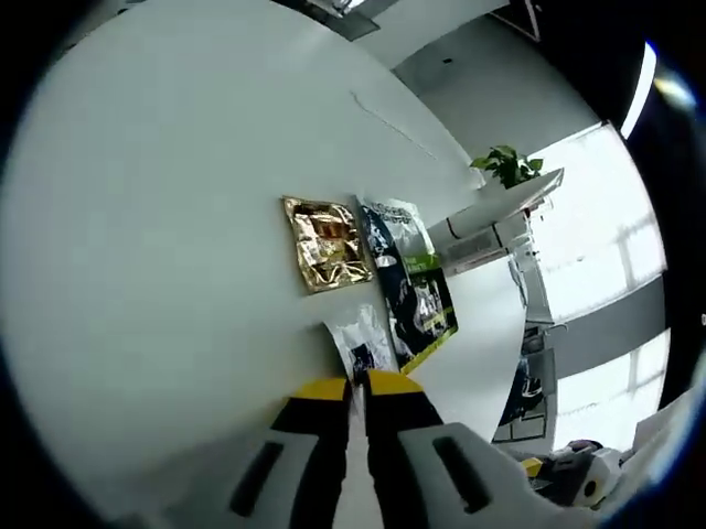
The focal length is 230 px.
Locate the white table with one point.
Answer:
[143, 219]

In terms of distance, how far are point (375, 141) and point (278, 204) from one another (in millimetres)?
209

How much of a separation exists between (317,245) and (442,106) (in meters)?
3.100

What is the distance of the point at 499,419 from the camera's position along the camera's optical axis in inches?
12.63

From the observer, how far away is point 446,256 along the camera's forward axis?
257 millimetres

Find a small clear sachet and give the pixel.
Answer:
(357, 344)

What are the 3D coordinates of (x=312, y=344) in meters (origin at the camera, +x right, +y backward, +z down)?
(-0.025, -0.127, 0.046)

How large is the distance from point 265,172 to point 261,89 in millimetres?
112

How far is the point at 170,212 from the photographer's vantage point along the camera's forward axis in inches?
3.51

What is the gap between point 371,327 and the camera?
156mm

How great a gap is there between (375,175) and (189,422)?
26.7cm

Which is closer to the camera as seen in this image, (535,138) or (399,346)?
(399,346)

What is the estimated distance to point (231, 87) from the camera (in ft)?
0.452

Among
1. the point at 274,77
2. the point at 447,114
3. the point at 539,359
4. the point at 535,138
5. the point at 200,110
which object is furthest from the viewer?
the point at 447,114

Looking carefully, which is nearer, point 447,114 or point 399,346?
point 399,346

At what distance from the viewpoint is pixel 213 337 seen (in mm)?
90

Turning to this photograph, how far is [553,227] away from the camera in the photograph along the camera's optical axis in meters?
1.728

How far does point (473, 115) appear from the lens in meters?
2.055

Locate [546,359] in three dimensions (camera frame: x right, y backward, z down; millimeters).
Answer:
(1625, -1365, 810)
